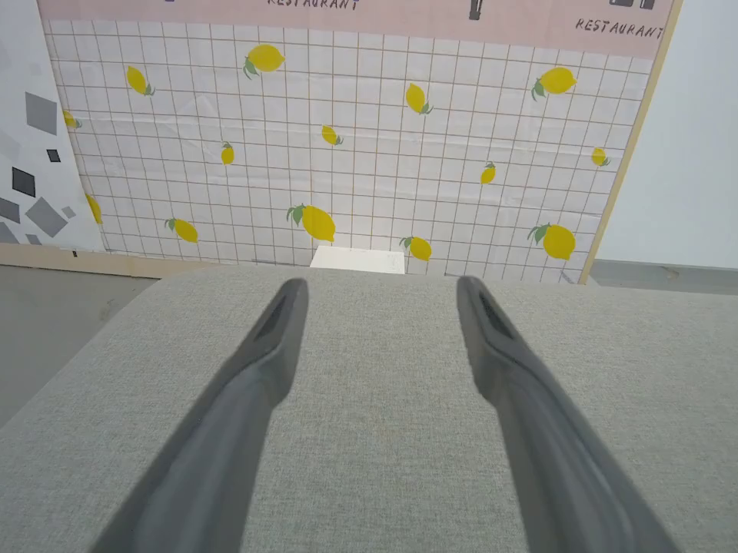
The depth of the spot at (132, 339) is 0.33m.
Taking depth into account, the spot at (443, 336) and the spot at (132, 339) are 0.27m apart.
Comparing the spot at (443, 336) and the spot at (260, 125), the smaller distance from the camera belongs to the spot at (443, 336).
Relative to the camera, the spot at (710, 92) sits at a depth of 0.91m.
